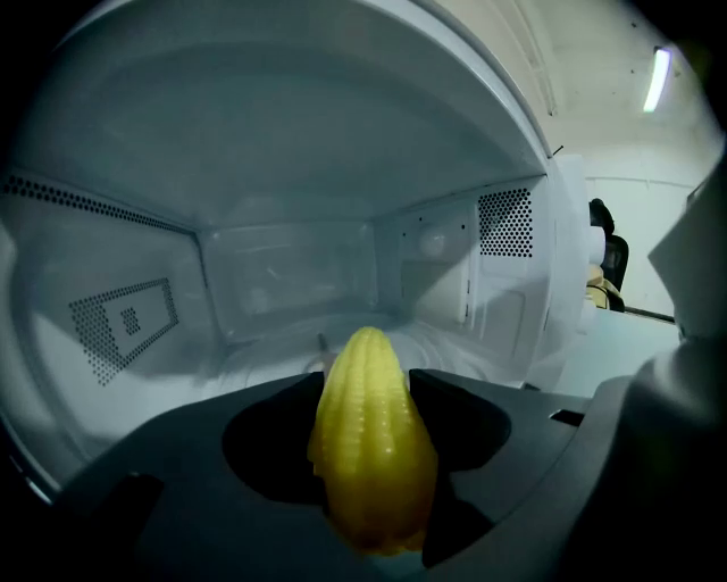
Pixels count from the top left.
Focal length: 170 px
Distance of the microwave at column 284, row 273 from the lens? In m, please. 0.265 metres.
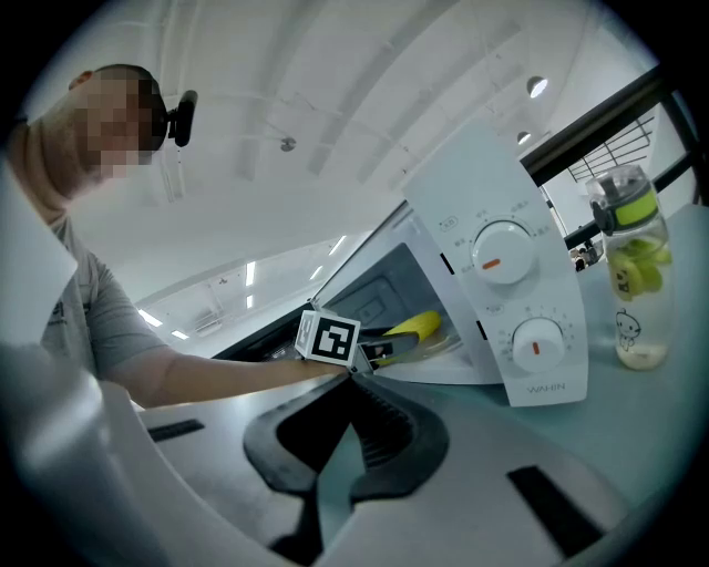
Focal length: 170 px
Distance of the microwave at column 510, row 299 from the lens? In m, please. 0.093 metres.
